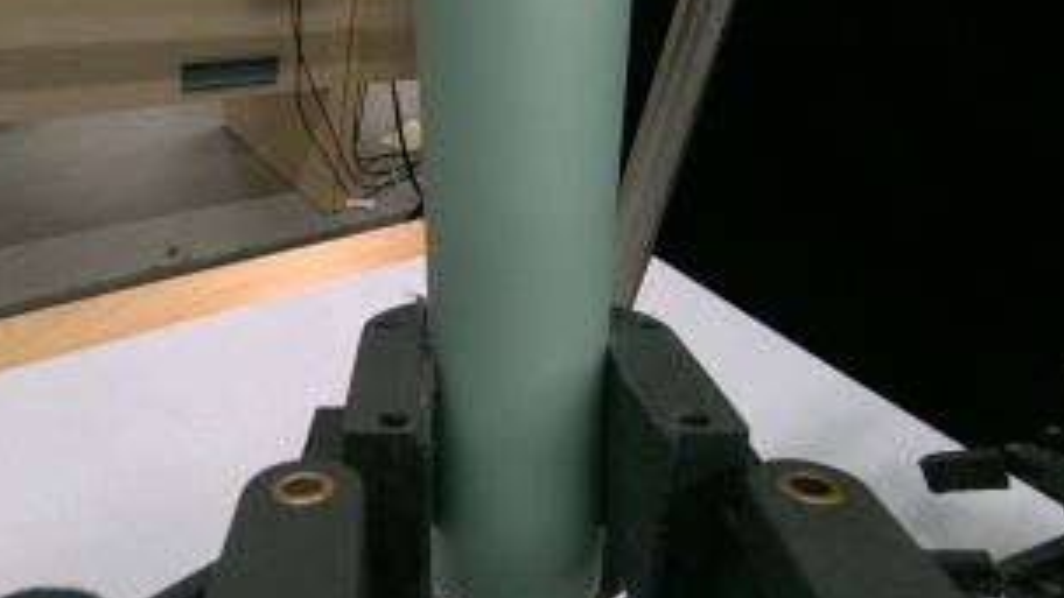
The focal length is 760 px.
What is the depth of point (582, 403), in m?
0.092
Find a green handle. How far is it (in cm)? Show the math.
Pixel: (523, 236)
Endpoints: (428, 262), (610, 262)
Apparent span = 610 - 428 = 182 px
Real span: about 2.1 cm
Depth = focal length * real span / apparent span = 760 * 2.1 / 182 = 8.8 cm
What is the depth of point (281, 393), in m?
0.461
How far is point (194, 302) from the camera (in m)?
0.546
